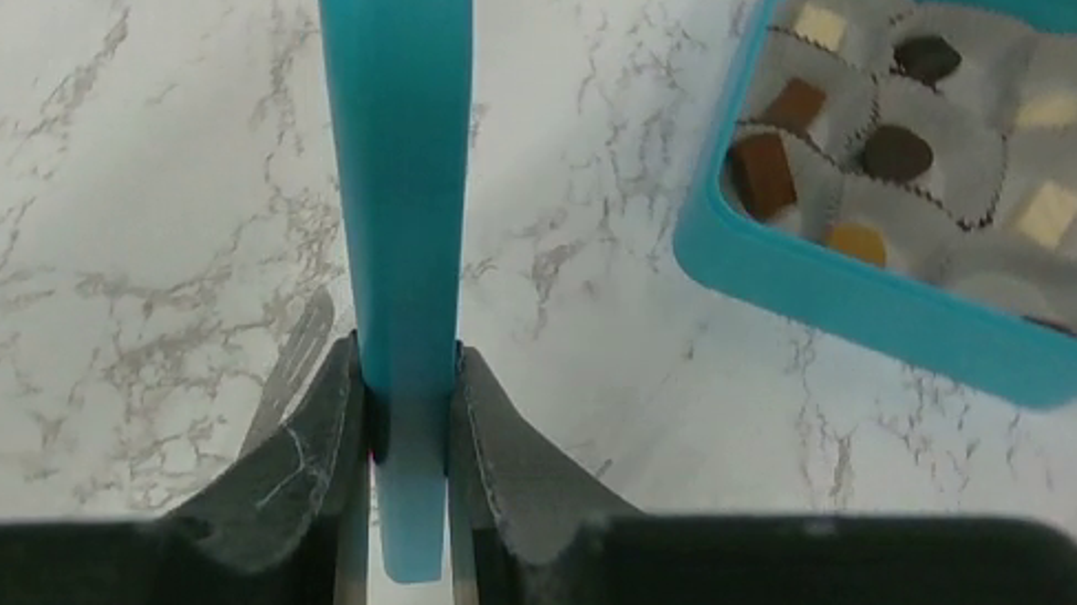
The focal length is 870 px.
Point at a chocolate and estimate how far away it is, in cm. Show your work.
Position in the image: (881, 146)
Edge pixels: (870, 140), (921, 174)
Size in the image = √((921 - 870)² + (174 - 140)²) = 61 px
True size ≈ 2.8 cm
Depth = focal length × true size / size in the image = 870 × 2.8 / 61 = 39.9 cm
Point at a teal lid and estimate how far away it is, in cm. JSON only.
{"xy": [385, 47], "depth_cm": 7.2}
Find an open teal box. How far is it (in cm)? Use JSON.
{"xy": [870, 294], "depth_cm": 34.6}
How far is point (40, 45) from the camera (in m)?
0.462
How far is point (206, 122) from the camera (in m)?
0.439
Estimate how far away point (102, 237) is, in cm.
41.1
